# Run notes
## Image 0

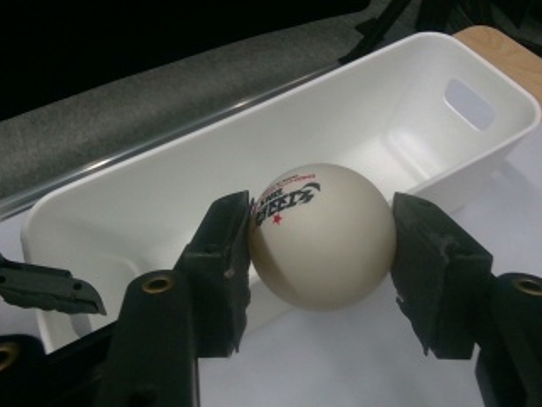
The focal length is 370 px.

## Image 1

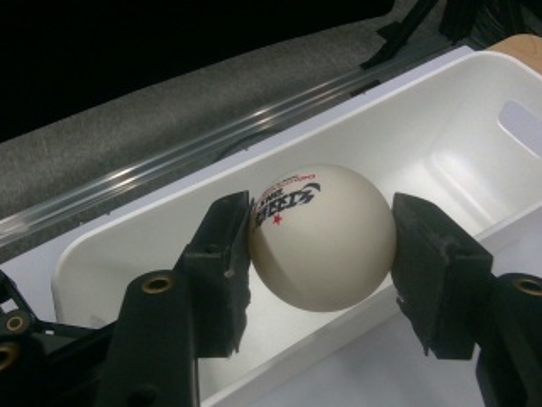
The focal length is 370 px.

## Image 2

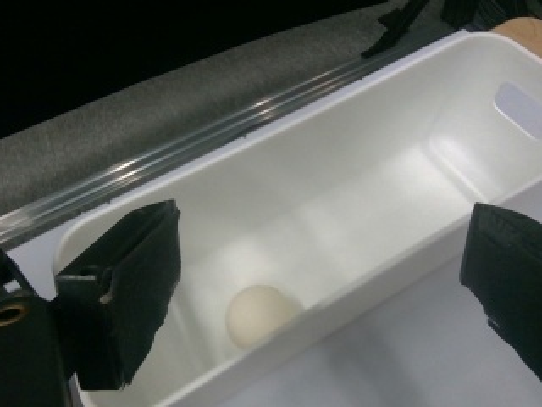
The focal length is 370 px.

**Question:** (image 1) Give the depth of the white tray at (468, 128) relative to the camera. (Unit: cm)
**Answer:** Approx. 25.8 centimeters.

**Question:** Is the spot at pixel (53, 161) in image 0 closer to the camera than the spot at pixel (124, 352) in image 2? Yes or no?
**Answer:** No.

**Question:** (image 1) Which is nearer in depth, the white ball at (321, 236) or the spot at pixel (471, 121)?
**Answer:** The white ball at (321, 236).

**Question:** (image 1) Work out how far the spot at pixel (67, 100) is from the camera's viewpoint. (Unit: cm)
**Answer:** Approx. 114.9 centimeters.

